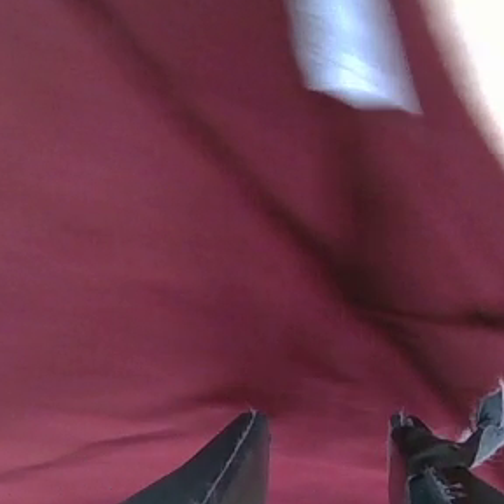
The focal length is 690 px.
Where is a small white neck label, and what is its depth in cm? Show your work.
Pixel: (342, 16)
Edge pixels: (292, 37), (390, 10)
Size in the image = √((390 - 292)² + (37 - 10)²) = 102 px
True size ≈ 1.9 cm
Distance from the camera = focal length · true size / size in the image = 690 · 1.9 / 102 = 12.9 cm
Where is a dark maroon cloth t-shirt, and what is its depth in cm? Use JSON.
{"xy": [81, 231], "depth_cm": 14.9}
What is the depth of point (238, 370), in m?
0.167
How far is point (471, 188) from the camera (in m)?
0.144
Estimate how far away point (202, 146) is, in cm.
13.8
